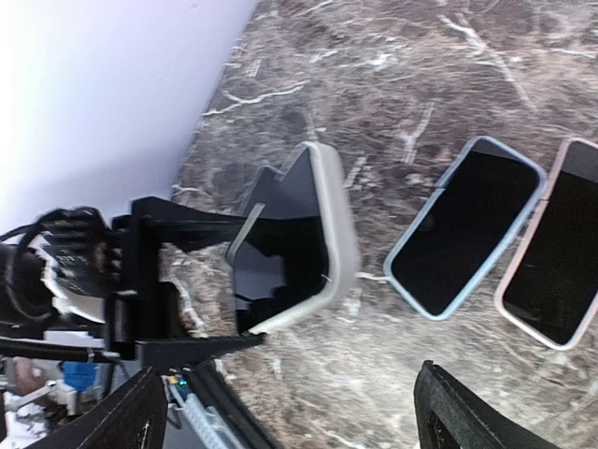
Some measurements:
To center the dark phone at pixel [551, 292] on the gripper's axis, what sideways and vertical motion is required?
18.7 centimeters to the right; 3.1 centimeters down
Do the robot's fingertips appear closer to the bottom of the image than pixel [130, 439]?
no
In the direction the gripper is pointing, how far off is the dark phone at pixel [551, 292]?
7.4 centimeters
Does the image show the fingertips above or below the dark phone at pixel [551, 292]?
below
